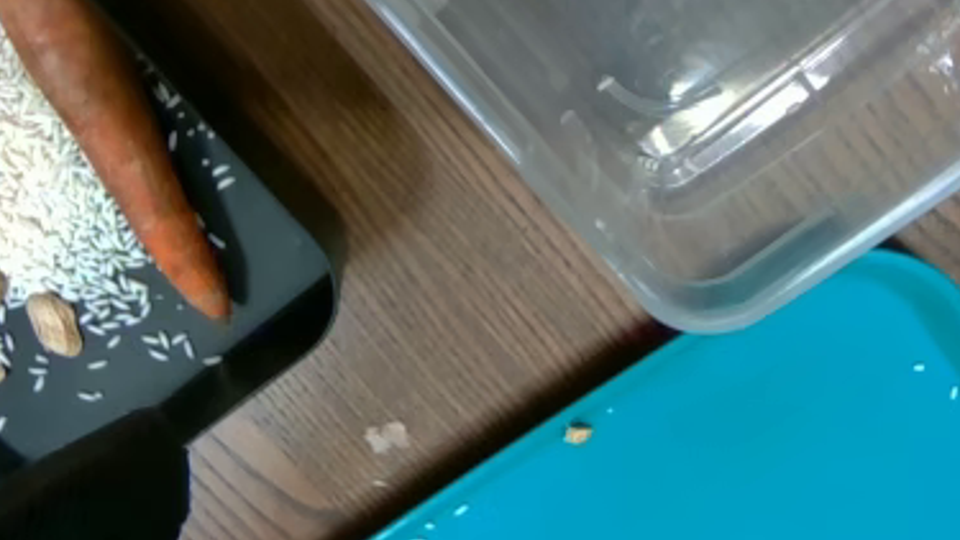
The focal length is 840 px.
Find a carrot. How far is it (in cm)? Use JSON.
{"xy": [60, 34], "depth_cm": 23.4}
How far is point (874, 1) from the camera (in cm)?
26.3
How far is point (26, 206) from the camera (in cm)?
26.9
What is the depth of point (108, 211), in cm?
27.4
